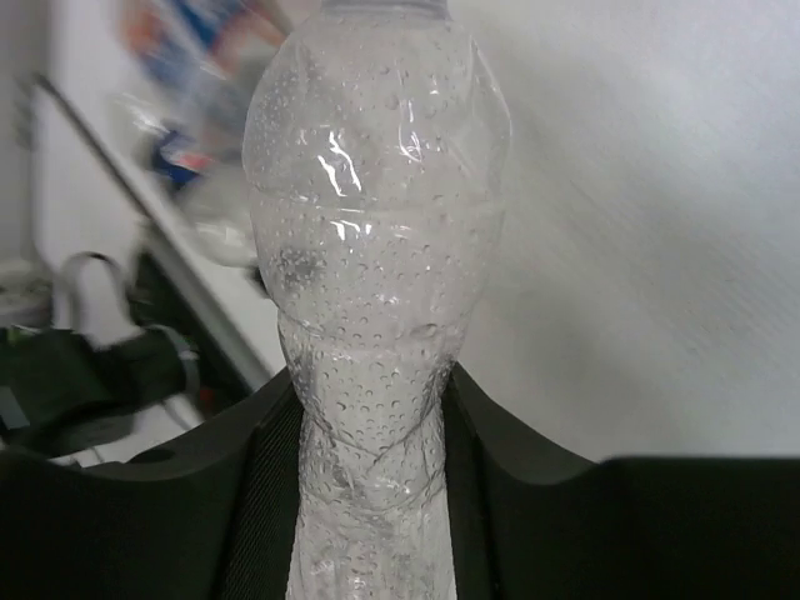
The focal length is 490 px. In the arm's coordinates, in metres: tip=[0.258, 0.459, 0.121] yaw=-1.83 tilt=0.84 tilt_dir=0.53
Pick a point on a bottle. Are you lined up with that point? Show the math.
Bottle: pixel (379, 130)
Where the gripper would land if it went straight down: (529, 285)
Gap right in the image ~ 0.017 m, ignoring height (the point only appears left of the landing spot because of the viewpoint)
Gap up in the image ~ 0.066 m
Image right, in the arm's axes = (cos(yaw), sin(yaw)) = (cos(-1.83), sin(-1.83)) = (-0.256, -0.967)
Image up, in the arm's axes = (-sin(yaw), cos(yaw)) = (0.967, -0.256)
Move = gap right * image right + gap up * image up = 0.017 * (-0.256, -0.967) + 0.066 * (0.967, -0.256) = (0.059, -0.033) m
Goal = tip + move = (0.258, 0.459) + (0.059, -0.033) = (0.317, 0.426) m
Length of the move = sqrt(0.059**2 + (-0.033)**2) = 0.068 m
Lined up (within 0.02 m)? 0.068 >= 0.02, so no
